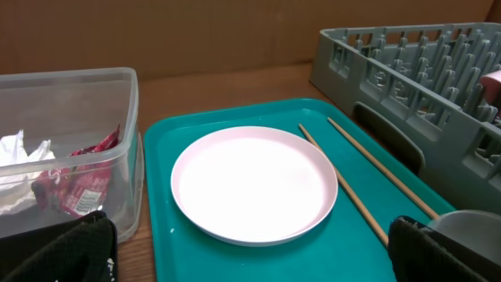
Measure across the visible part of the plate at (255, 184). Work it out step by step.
True span ≈ 18.4 cm
Edges: (171, 186), (337, 186)
Span in the image = 337 - 171 = 166 px
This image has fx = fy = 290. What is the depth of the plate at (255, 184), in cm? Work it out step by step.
Distance = focal length * true span / span in the image = 290 * 18.4 / 166 = 32.1 cm
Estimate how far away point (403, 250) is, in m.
0.087
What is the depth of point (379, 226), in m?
0.301
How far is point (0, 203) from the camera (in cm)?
22.0
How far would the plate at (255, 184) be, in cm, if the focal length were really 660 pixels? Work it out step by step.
Distance = focal length * true span / span in the image = 660 * 18.4 / 166 = 73.2 cm
